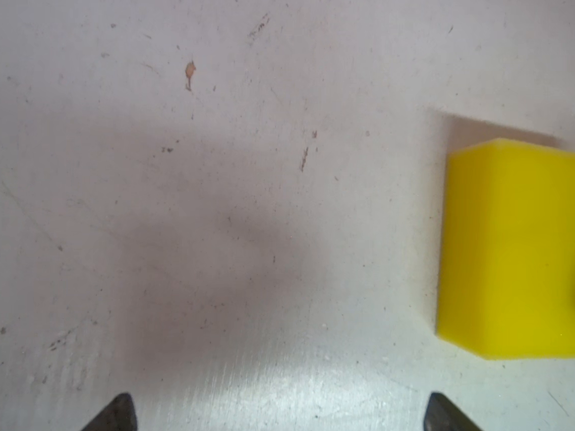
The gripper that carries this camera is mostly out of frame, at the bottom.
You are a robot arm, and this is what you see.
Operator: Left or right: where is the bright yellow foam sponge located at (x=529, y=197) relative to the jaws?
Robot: right
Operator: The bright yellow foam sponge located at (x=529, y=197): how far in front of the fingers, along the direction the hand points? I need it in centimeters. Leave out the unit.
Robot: 7.3
